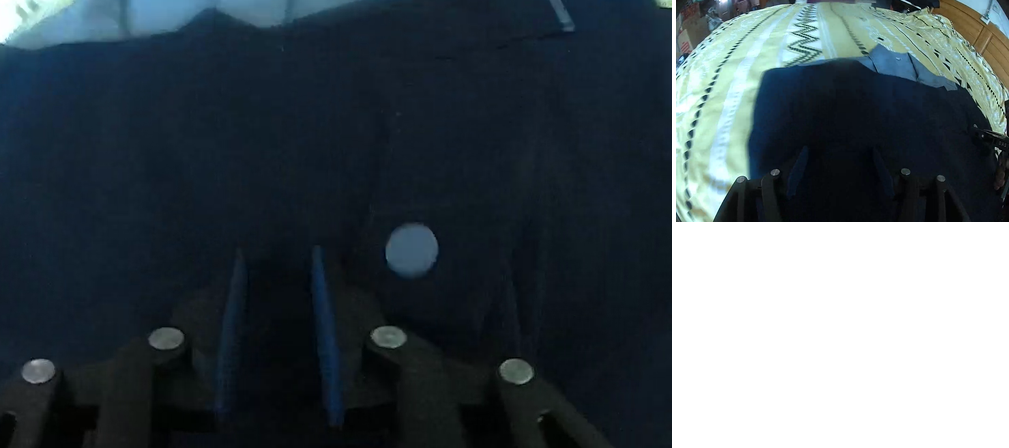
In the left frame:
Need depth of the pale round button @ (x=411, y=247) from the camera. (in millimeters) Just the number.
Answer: 123
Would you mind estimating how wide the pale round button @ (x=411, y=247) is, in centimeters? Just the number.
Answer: 1.7
